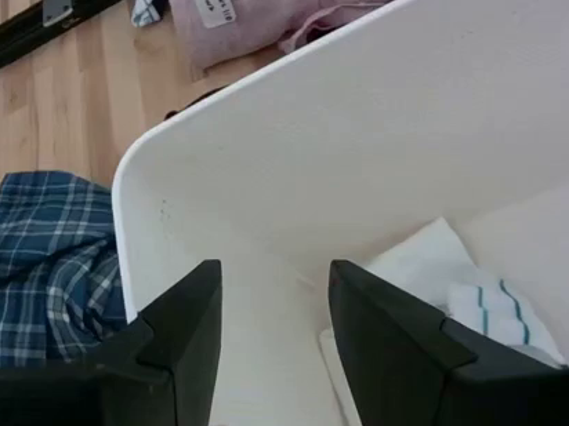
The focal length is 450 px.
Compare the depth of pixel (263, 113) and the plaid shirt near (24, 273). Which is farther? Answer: The plaid shirt near (24, 273).
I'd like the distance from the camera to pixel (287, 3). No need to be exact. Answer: About 436 millimetres.
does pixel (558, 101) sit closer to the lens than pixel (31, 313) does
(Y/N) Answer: Y.
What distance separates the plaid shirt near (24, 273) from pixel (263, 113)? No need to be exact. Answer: About 265 millimetres.
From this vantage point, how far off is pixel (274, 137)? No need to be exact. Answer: About 192 millimetres.
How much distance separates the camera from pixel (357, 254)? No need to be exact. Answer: About 323 millimetres.
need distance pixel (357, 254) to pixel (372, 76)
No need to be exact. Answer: About 166 millimetres.
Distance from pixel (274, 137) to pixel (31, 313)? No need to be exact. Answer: About 257 millimetres.
